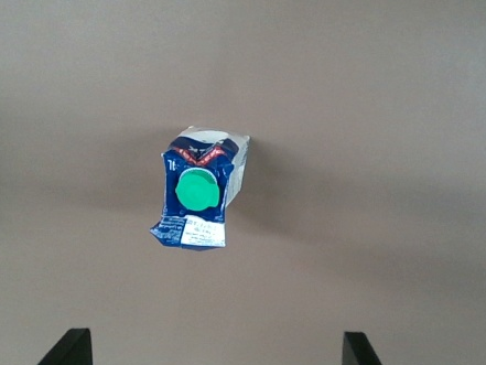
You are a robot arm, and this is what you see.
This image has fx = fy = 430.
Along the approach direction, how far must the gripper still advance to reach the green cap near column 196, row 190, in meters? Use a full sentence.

To be level with the green cap near column 196, row 190, the gripper must still advance 0.161 m.

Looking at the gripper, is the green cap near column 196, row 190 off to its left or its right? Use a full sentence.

Relative to the gripper, the green cap near column 196, row 190 is on the left.

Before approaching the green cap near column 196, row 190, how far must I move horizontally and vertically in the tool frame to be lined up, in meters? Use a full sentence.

The sideways and vertical offset from the gripper's axis to the green cap near column 196, row 190 is 0.027 m to the left and 0.039 m up.

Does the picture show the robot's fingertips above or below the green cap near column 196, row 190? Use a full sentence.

The robot's fingertips appear below the green cap near column 196, row 190 in the picture.

